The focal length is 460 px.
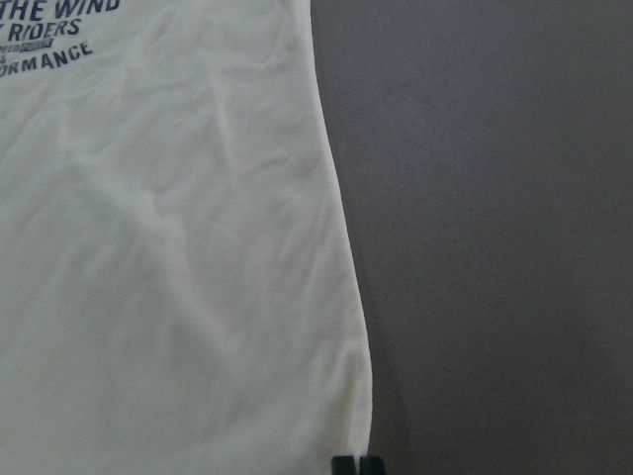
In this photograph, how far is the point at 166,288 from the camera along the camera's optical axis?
0.189 metres

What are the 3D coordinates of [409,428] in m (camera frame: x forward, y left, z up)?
(0.166, -0.033, -0.070)

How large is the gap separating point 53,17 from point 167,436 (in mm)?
241

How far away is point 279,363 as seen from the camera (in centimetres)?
17.5

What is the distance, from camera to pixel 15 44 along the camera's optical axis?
25.3 centimetres

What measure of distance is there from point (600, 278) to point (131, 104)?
231 millimetres

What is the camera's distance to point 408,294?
18.8 centimetres

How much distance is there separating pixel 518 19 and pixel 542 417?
206 mm

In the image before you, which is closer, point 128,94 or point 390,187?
point 390,187

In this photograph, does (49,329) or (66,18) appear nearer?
(49,329)

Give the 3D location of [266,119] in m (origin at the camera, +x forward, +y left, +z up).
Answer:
(0.226, 0.025, 0.058)

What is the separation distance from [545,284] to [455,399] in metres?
0.061

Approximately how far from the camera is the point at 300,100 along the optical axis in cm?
23.1

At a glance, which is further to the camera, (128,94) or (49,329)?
(128,94)

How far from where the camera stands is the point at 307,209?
0.204 metres

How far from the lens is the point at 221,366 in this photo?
0.572 ft

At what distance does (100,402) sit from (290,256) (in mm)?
90

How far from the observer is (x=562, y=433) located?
0.538 ft

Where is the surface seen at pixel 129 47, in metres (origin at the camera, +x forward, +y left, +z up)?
(0.247, 0.102, 0.102)

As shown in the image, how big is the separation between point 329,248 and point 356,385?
0.186 ft

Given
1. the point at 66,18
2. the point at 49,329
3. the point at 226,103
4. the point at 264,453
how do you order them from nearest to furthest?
the point at 264,453 → the point at 49,329 → the point at 226,103 → the point at 66,18

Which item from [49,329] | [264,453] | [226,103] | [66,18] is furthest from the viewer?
[66,18]

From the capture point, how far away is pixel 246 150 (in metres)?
0.218
